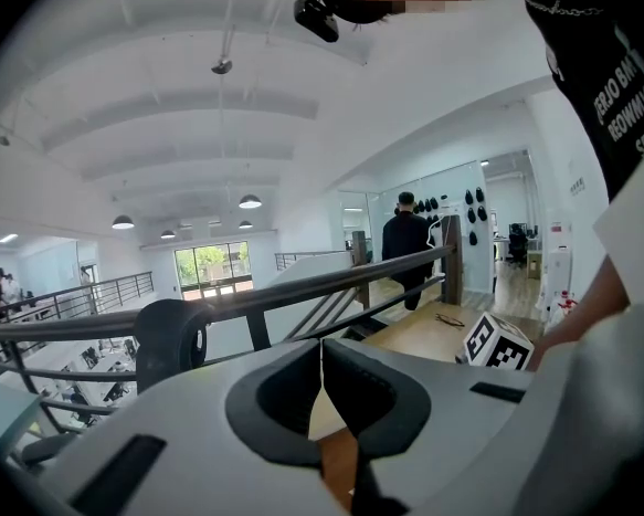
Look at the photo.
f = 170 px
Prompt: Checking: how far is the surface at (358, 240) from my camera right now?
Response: It's 95.2 in away.

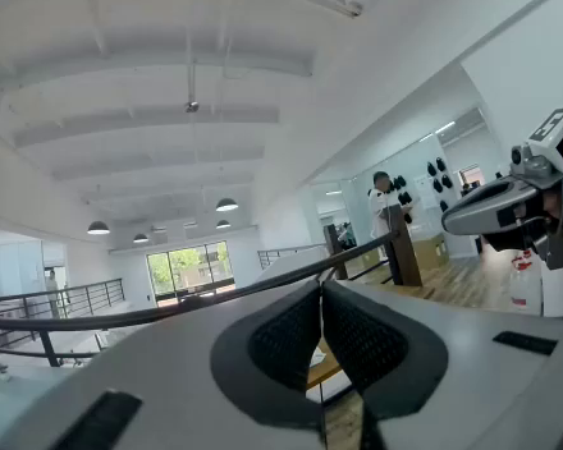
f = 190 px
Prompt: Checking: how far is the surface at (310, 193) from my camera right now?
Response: It's 165.1 in away.

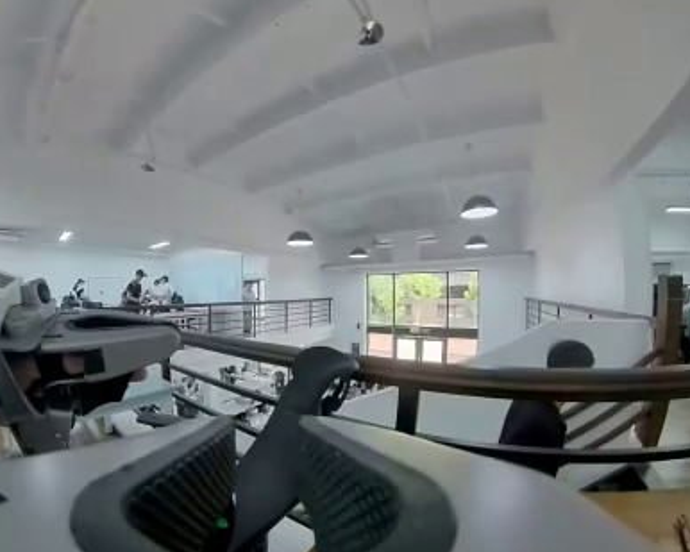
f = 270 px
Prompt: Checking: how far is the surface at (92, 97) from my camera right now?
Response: It's 73.7 in away.

